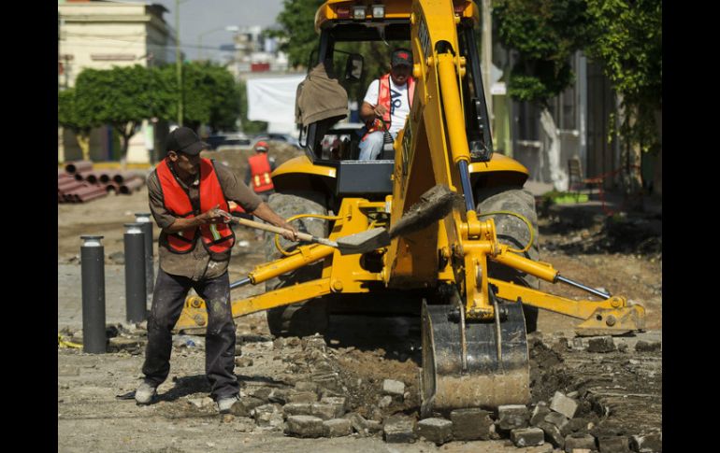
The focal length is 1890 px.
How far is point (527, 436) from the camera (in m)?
10.584
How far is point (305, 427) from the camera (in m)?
11.225
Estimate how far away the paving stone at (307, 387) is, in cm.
1277.5
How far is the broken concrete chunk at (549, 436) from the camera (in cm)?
1061.6
